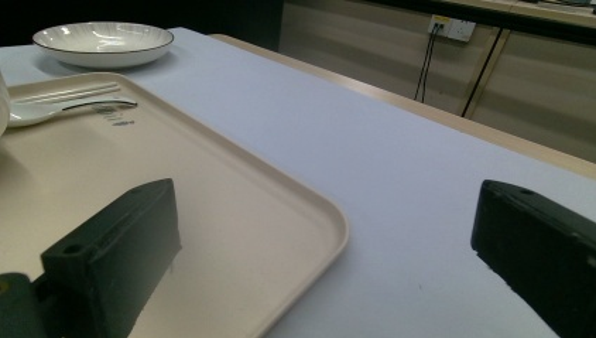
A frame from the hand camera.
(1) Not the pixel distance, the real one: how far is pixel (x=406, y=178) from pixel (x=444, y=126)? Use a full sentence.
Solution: The distance separating pixel (x=406, y=178) and pixel (x=444, y=126) is roughly 0.138 m.
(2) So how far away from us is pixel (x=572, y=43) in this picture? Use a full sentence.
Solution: Pixel (x=572, y=43) appears at a camera distance of 1.051 m.
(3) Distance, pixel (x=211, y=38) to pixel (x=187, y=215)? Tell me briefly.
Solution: Straight-line distance, pixel (x=211, y=38) to pixel (x=187, y=215): 0.483 m.
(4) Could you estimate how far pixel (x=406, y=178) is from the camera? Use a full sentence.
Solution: The camera sees pixel (x=406, y=178) at a depth of 0.279 m.
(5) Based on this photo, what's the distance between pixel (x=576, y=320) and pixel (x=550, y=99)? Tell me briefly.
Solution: Straight-line distance, pixel (x=576, y=320) to pixel (x=550, y=99): 1.437 m.
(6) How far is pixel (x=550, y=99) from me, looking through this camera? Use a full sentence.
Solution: The z-distance from the camera to pixel (x=550, y=99) is 1.151 m.
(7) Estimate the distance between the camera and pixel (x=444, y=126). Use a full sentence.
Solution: Pixel (x=444, y=126) has a depth from the camera of 0.373 m.
